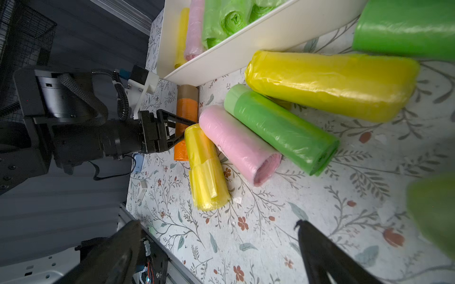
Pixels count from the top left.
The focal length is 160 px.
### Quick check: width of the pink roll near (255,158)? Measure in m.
About 0.046 m, judging by the image.

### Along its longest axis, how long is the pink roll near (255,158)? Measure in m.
It's 0.135 m long.

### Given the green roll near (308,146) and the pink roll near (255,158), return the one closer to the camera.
The green roll sits closer.

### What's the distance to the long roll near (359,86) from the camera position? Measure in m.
It's roughly 0.127 m from the lens.

